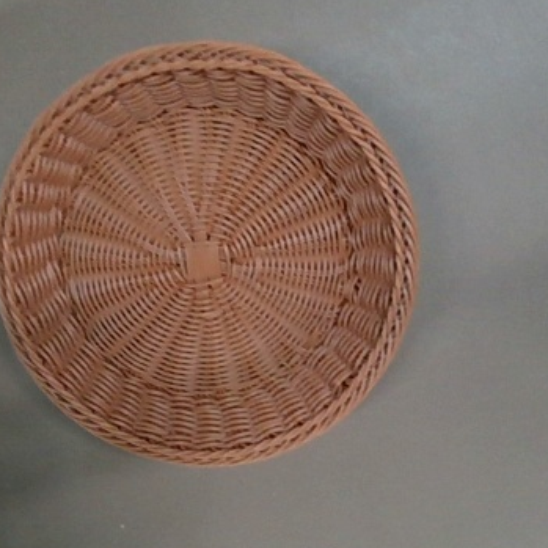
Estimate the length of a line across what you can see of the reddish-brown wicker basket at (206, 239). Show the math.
Real span ≈ 29.0 cm
Edge pixels: (204, 43), (204, 463)
Span in the image = 463 − 43 = 420 px
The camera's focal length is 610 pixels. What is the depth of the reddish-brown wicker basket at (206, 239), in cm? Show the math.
Depth = focal length × real span ÷ span in the image = 610 × 29.0 ÷ 420 = 42.1 cm
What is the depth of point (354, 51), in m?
0.435
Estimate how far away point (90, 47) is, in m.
0.437
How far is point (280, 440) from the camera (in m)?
0.447
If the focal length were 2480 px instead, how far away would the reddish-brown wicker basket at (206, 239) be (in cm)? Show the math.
Depth = focal length × real span ÷ span in the image = 2480 × 29.0 ÷ 420 = 171.2 cm
